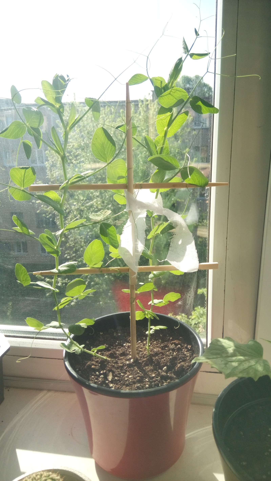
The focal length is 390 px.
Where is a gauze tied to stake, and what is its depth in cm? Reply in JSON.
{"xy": [178, 242], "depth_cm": 36.3}
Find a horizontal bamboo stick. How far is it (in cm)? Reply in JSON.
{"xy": [123, 186], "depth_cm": 35.8}
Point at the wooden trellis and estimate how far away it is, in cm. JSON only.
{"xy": [128, 188], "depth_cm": 35.7}
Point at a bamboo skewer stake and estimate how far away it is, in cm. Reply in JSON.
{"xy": [132, 220], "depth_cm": 35.9}
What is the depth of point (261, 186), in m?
0.42
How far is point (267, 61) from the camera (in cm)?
39.2
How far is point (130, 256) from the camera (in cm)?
35.4
